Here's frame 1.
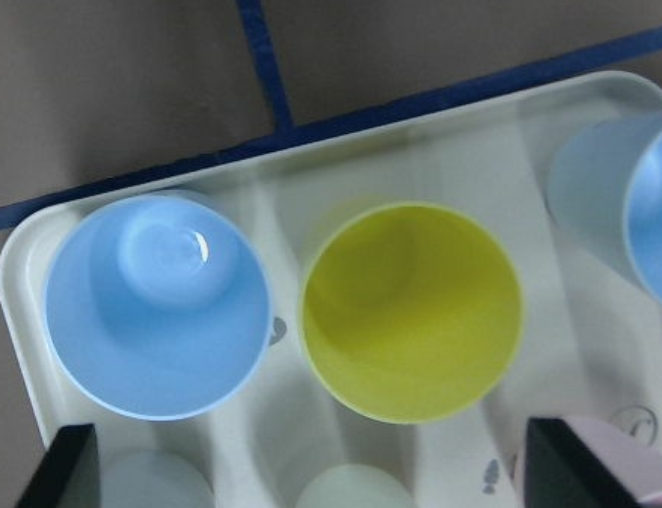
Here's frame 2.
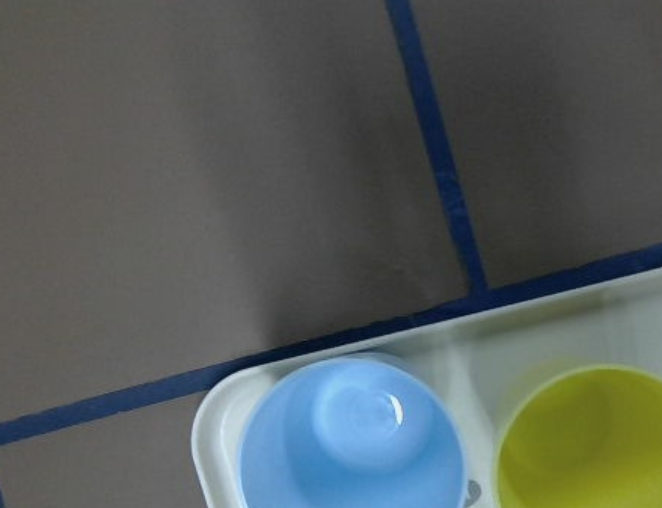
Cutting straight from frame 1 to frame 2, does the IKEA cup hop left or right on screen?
Right.
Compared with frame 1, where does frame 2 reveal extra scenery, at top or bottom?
Top.
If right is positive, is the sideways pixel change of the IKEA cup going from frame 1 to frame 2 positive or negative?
Positive.
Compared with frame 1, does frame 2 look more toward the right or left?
Left.
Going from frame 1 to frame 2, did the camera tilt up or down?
Up.
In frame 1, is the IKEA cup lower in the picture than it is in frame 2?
No.
